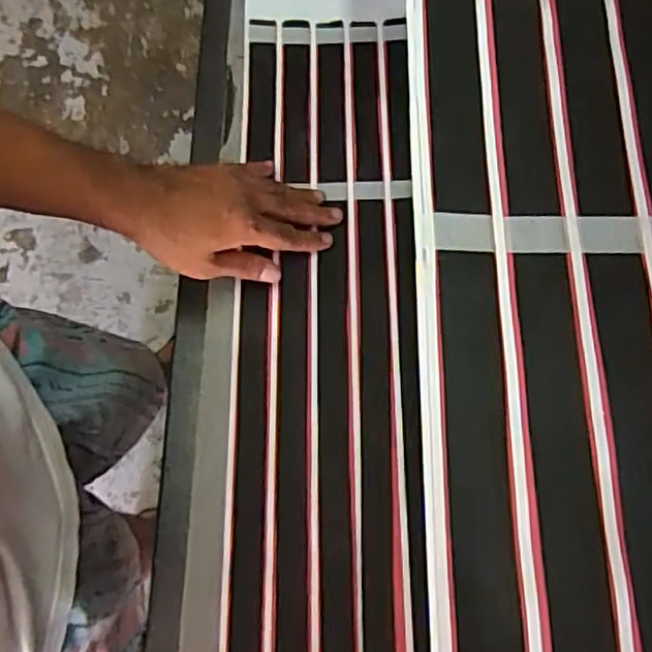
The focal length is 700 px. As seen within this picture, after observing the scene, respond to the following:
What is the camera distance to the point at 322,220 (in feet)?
2.069

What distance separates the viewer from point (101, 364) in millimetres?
705

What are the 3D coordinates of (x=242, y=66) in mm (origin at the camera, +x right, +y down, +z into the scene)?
(-86, -273, 712)

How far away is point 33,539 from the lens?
19.14 inches

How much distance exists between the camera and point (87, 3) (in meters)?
1.708

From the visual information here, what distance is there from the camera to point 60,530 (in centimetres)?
52.1

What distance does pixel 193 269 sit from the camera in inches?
22.58

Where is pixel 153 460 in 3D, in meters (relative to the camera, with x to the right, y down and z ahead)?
(-0.318, 0.243, 1.390)

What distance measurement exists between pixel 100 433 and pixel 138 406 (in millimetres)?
112

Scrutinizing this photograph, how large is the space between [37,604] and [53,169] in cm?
28.3

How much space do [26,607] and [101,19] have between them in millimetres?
1592

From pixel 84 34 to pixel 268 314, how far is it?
1389 mm

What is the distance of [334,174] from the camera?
66.1 centimetres

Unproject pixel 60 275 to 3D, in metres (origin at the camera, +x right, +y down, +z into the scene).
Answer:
(-0.548, -0.117, 1.515)

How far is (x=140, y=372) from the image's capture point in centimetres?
78.7

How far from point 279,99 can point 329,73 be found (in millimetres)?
60

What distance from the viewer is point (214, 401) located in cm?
62.5

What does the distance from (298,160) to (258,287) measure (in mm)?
134
